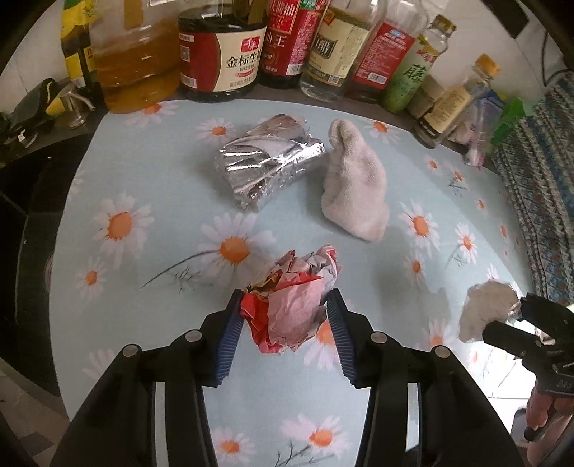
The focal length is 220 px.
Q: Find a daisy-print tablecloth and give the pixel.
A: <358, 252>
Q: Camera distance of the spot at pixel <234, 382> in cm?
A: 13.4
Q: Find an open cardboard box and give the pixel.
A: not in this picture
Q: What is the direct line distance between the pale blue daisy-print cloth at <151, 180> and the spot at pixel <385, 360> in cm?
A: 21.4
